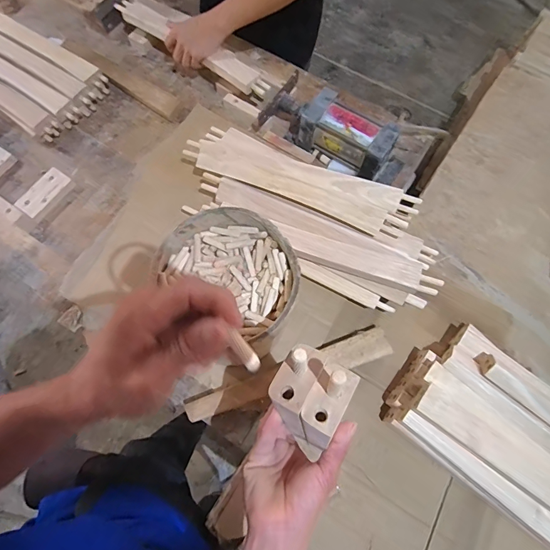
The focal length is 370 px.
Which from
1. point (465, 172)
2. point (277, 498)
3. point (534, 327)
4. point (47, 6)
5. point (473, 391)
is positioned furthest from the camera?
point (47, 6)

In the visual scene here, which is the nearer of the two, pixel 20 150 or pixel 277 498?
pixel 277 498

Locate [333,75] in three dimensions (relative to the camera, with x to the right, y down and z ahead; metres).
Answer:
(0.292, -0.998, 1.835)

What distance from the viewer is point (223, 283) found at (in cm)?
57.3

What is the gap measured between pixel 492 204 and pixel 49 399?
0.848 meters

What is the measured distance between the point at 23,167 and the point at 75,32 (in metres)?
0.398

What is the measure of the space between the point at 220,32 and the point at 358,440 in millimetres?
822

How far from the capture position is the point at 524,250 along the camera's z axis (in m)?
0.744

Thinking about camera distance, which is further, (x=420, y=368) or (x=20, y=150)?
(x=20, y=150)

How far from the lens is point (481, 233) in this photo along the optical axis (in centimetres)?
76.8

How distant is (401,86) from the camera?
1.792 meters

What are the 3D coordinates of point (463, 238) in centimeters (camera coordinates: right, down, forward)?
(38.6, -7.6, 76.6)

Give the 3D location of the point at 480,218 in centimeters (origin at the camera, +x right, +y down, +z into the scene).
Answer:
(42.8, -11.9, 78.0)

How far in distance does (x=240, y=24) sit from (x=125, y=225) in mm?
474

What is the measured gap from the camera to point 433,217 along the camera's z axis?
0.776 metres

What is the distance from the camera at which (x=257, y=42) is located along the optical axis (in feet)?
2.959

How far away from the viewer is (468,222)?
0.775 m

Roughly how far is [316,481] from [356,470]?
0.289 m

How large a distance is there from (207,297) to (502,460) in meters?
0.555

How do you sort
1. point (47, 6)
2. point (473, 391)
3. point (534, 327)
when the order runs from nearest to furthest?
point (473, 391), point (534, 327), point (47, 6)

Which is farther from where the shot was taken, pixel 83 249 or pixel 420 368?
pixel 83 249

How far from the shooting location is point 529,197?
78.5cm

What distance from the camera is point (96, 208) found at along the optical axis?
76.4cm
